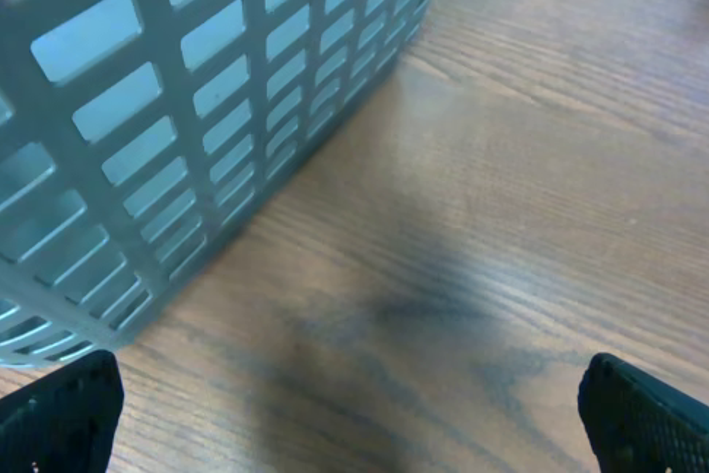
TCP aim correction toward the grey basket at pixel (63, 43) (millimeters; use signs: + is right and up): -199, +33
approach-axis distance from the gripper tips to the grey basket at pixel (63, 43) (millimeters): 276
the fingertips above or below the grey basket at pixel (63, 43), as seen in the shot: below
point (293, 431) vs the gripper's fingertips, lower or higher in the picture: lower
